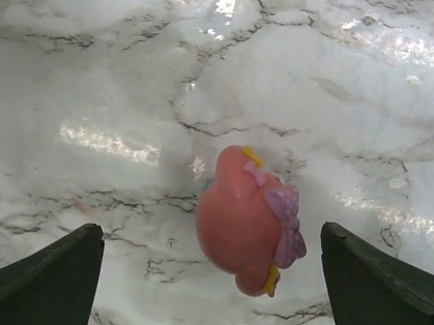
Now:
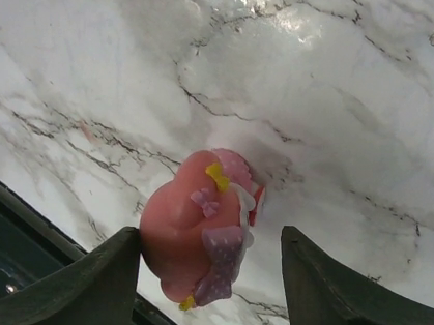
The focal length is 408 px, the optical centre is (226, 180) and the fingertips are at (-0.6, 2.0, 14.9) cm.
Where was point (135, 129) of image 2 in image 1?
[137, 182]
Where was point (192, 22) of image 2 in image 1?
[181, 63]
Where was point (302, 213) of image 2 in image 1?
[312, 195]
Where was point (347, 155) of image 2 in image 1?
[334, 128]
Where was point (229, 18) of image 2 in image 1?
[214, 50]
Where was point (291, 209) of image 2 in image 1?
[302, 196]
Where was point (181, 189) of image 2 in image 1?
[230, 171]
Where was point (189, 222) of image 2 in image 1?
[249, 192]
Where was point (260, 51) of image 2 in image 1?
[245, 68]
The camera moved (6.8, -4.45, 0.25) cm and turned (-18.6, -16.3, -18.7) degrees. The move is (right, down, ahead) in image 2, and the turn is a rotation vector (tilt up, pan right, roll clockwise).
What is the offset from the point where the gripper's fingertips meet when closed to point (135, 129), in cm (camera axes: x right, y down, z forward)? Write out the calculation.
In image 1: (137, 182)
Lens distortion: small
With the camera's turn undone = (137, 182) rotated by (18.6, 16.3, 18.7) degrees = (278, 37)
Parallax in x = 278 − 135 = 143 px
Pixels from centre = 278 − 226 = 52 px
Depth = (focal length × move right − pixels from centre × move ahead) ÷ parallax = (408 × 6.8 − 52 × 0.25) ÷ 143 = (2774.4 − 13) ÷ 143 = 2761.4 ÷ 143 = 19.3 cm
Right of the camera = (x − centre x) × depth ÷ focal length = (135 − 226) × 19.3 ÷ 408 = -4.3 cm
Down from the camera = (y − centre y) × depth ÷ focal length = (129 − 180) × 19.3 ÷ 408 = -2.4 cm
From the fingertips = (right, down, depth) − fingertips = (-4.3, -2.4, 19.3) − (-0.6, 2.0, 14.9) = (-3.7, -4.4, 4.4) cm
Between the fingers? no
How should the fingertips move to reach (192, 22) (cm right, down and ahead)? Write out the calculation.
In image 1: (181, 63)
Lens distortion: small
With the camera's turn undone = (181, 63) rotated by (18.6, 16.3, 18.7) degrees = (372, -95)
Parallax in x = 372 − 192 = 180 px
Pixels from centre = 372 − 226 = 146 px
Depth = (focal length × move right − pixels from centre × move ahead) ÷ parallax = (408 × 6.8 − 146 × 0.25) ÷ 180 = (2774.4 − 36.5) ÷ 180 = 2737.9 ÷ 180 = 15.2 cm
Right of the camera = (x − centre x) × depth ÷ focal length = (192 − 226) × 15.2 ÷ 408 = -1.3 cm
Down from the camera = (y − centre y) × depth ÷ focal length = (22 − 180) × 15.2 ÷ 408 = -5.9 cm
From the fingertips = (right, down, depth) − fingertips = (-1.3, -5.9, 15.2) − (-0.6, 2.0, 14.9) = (-0.7, -7.9, 0.3) cm
Between the fingers? no
